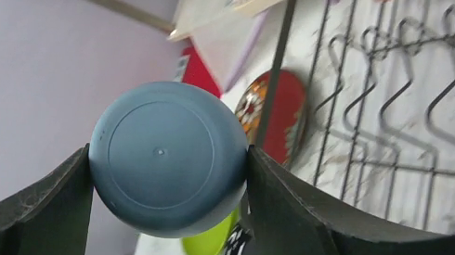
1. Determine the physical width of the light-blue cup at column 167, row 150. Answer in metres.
Best guess: 0.06 metres.
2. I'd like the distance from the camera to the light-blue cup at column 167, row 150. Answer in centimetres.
Depth: 13 centimetres.
